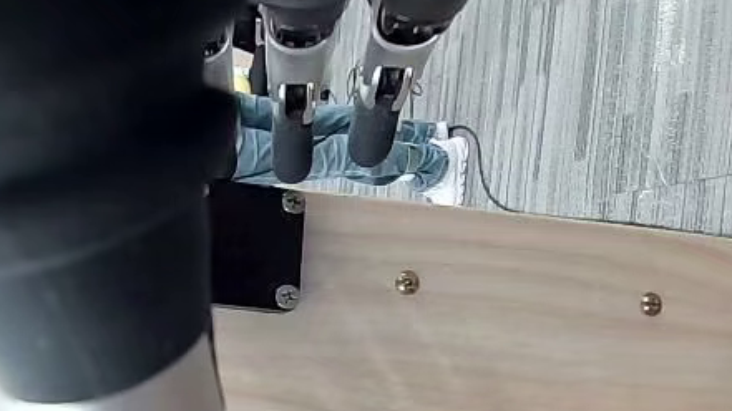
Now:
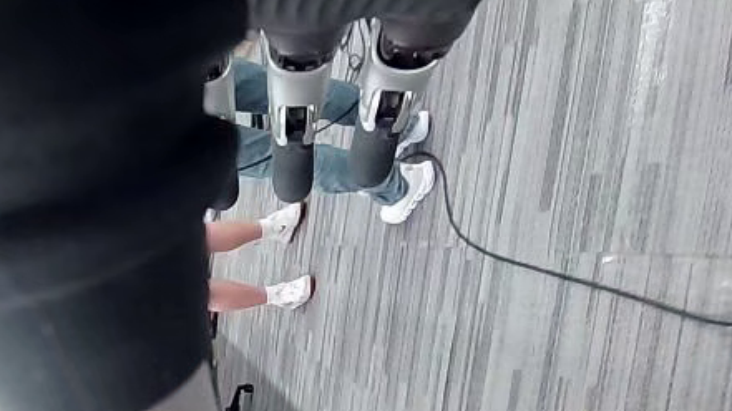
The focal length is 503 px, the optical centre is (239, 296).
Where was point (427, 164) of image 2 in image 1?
[462, 138]
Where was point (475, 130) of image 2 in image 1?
[509, 93]
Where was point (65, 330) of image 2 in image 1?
on the gripper
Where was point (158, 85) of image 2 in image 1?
on the gripper
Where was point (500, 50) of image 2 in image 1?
[529, 13]
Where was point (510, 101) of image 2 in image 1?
[541, 61]
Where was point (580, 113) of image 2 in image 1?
[609, 59]
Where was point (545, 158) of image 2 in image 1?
[577, 108]
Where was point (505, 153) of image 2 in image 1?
[538, 111]
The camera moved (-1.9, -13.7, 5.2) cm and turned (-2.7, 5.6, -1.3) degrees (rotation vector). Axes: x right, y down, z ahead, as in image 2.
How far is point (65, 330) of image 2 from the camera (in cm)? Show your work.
Match in image 1: it moves with the camera, so can't triangulate
Depth ≈ 5.3 cm
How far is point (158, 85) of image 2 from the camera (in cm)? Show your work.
Match in image 1: it moves with the camera, so can't triangulate
Depth ≈ 4.8 cm
